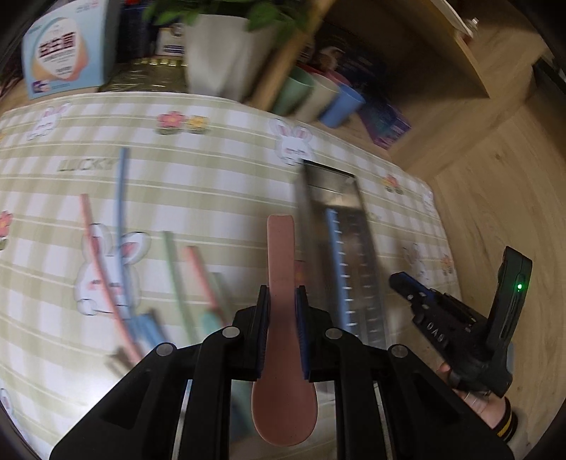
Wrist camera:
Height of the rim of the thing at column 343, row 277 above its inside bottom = 1.5 inches
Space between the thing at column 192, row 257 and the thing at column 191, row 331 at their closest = 0.3 inches
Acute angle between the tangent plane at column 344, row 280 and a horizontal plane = 4 deg
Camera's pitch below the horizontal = 54 deg
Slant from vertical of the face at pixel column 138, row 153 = 90 deg
